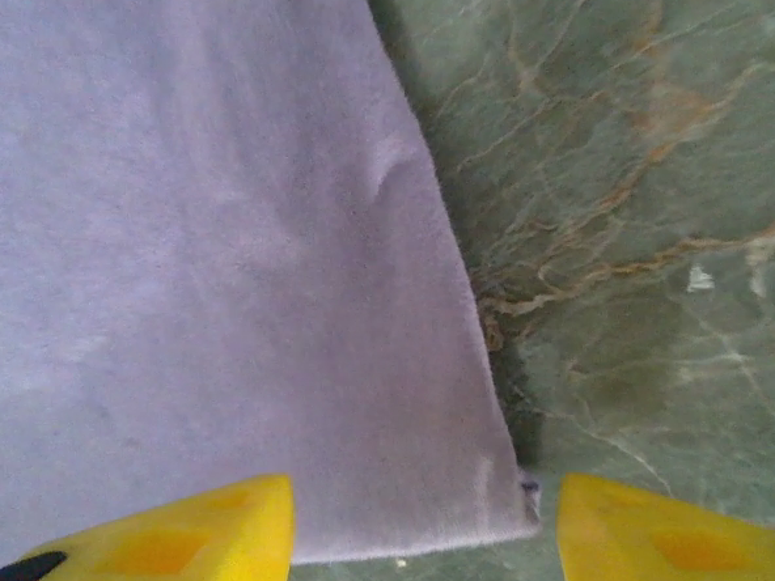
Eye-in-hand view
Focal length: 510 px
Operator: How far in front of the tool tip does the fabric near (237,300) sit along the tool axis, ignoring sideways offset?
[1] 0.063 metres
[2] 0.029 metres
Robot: 2
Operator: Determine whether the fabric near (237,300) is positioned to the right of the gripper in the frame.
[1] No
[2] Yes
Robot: 1
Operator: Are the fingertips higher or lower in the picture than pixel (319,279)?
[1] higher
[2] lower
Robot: 2
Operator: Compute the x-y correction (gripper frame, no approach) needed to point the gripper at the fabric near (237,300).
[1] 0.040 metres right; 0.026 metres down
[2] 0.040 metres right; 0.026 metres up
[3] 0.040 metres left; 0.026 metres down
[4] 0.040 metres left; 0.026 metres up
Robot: 4
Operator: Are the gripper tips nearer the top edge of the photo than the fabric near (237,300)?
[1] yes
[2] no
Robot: 2
